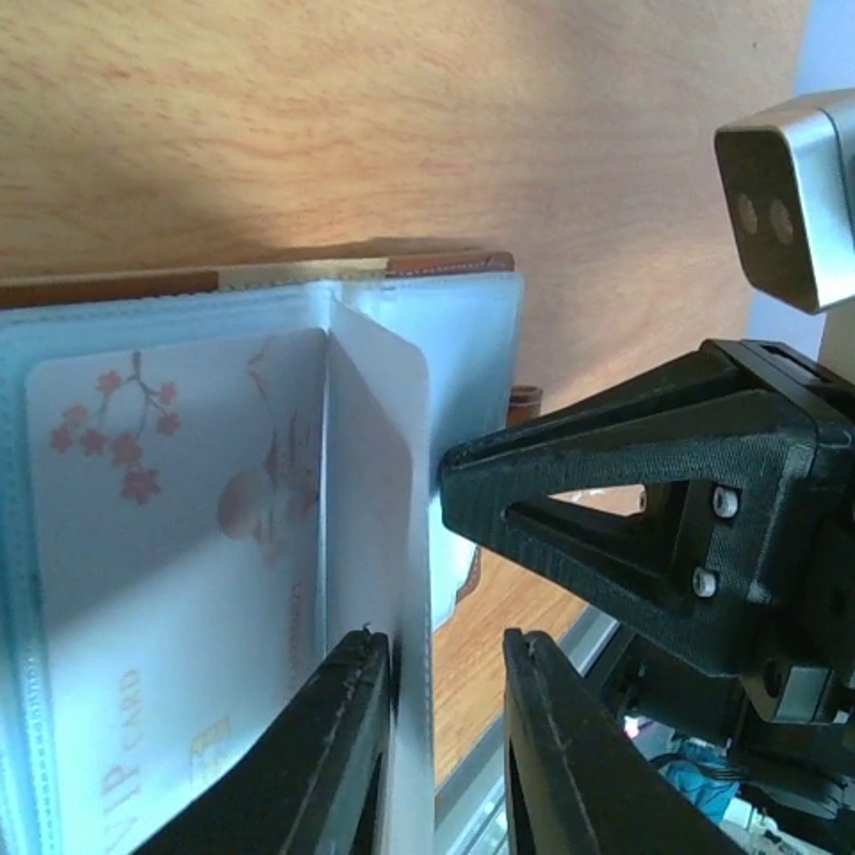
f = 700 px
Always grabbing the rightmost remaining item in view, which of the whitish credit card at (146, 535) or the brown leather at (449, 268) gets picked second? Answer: the whitish credit card
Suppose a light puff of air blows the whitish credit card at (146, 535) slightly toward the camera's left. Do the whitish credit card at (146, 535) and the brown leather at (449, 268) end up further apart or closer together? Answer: further apart
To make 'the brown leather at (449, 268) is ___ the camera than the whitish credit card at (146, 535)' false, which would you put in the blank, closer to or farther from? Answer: closer to
